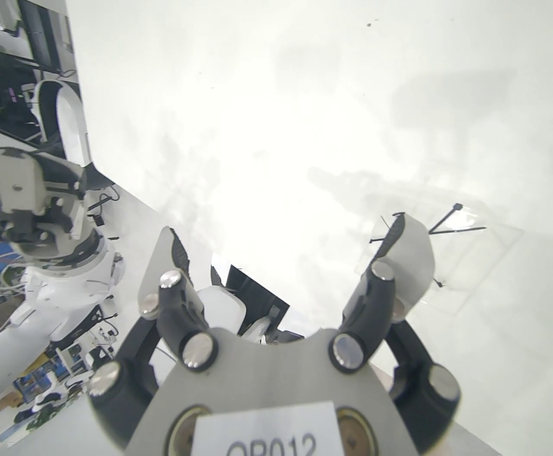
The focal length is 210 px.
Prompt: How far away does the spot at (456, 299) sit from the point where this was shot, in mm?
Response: ~205 mm.

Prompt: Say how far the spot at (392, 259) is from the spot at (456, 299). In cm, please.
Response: ~20.4 cm.

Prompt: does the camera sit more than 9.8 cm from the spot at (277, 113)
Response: Yes.

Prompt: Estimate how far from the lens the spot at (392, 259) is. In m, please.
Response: ~0.077 m.

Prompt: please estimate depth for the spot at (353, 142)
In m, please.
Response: ~0.207 m.

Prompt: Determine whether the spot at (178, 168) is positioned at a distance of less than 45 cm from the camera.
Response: Yes.

